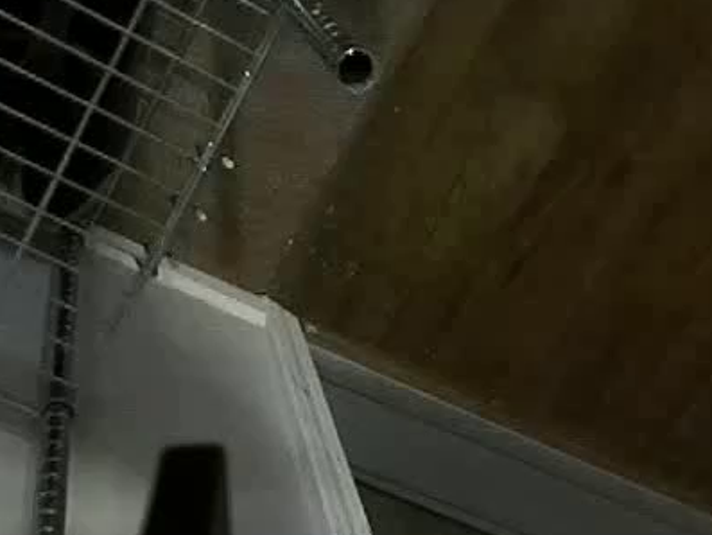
I'd like to know which is nearer the camera: the spot at x=696, y=383 or the spot at x=85, y=133.
A: the spot at x=85, y=133 B: the spot at x=696, y=383
Answer:
A: the spot at x=85, y=133
From the camera, how far is the spot at x=133, y=210?
A: 1.6 meters B: 5.4 meters C: 2.9 meters D: 10.0 meters
Answer:
A: 1.6 meters
In this picture, how far from the camera is the spot at x=373, y=106?
A: 1.0 meters B: 4.7 meters C: 2.8 meters D: 1.6 meters
Answer:
D: 1.6 meters
